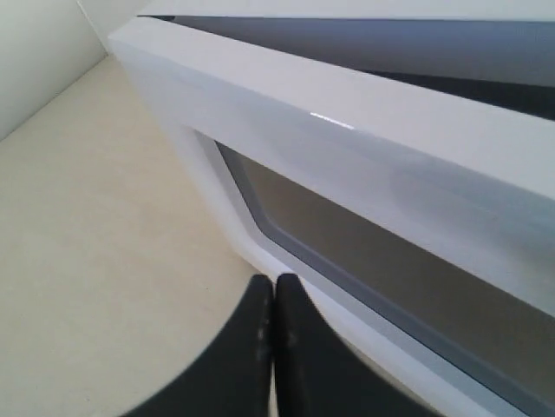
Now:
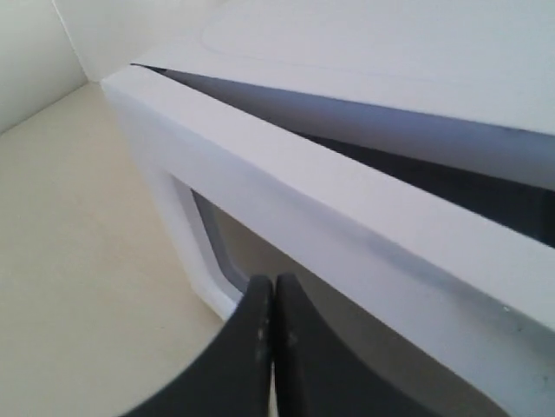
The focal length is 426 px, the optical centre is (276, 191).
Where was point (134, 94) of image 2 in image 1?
[142, 45]
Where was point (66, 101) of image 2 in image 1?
[89, 77]
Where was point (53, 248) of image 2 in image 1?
[94, 220]
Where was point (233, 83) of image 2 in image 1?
[245, 20]
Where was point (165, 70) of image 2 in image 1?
[173, 17]
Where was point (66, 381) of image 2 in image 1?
[121, 344]
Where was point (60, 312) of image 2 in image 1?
[108, 280]
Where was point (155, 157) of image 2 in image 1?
[174, 112]
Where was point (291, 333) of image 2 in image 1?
on the gripper
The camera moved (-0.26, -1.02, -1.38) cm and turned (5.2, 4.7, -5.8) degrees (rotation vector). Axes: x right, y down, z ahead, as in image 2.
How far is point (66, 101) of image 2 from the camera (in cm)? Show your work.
Same point in image 1: (89, 77)
Lens distortion: small
Without the rotation = (89, 77) rotated by (-5.2, -4.7, 5.8) degrees = (61, 94)
Shift in y = 94 - 101 = -7 px, too small to triangulate
Depth by eye: about 85.7 cm
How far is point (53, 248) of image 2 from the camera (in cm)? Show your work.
Same point in image 1: (94, 220)
Lens distortion: small
Without the rotation = (94, 220) rotated by (-5.2, -4.7, 5.8) degrees = (45, 240)
Shift in x = 45 - 53 = -8 px, too small to triangulate
Depth by eye: about 53.5 cm
